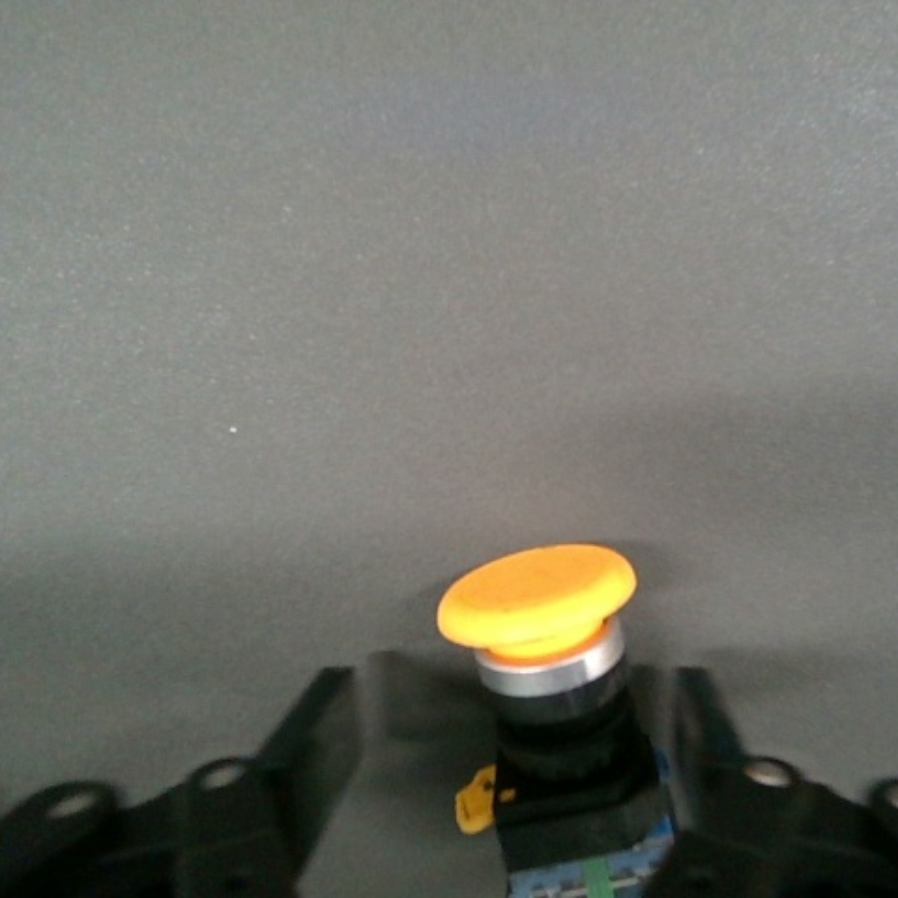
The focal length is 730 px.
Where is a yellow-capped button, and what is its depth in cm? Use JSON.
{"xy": [532, 607], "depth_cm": 13.7}
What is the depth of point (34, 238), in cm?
15.0
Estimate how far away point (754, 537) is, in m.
0.160
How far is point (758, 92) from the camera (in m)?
0.150
